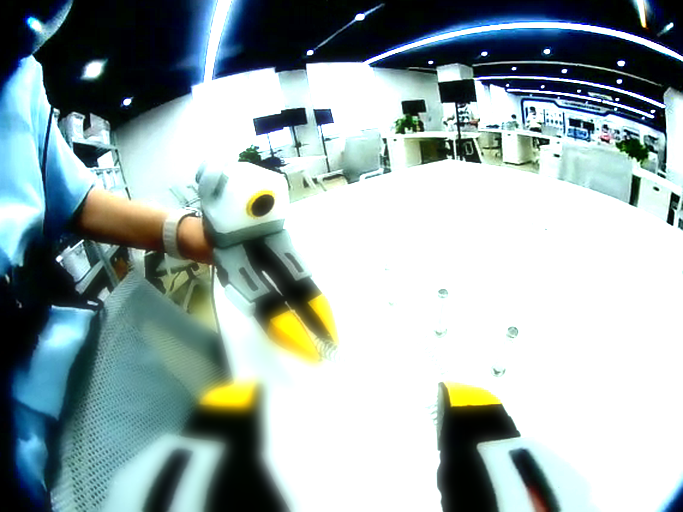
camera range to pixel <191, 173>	385 cm
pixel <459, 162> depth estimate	111 cm
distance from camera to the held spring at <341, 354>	19 cm
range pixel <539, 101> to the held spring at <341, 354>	815 cm
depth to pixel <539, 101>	437 cm
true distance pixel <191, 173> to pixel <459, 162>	442 cm
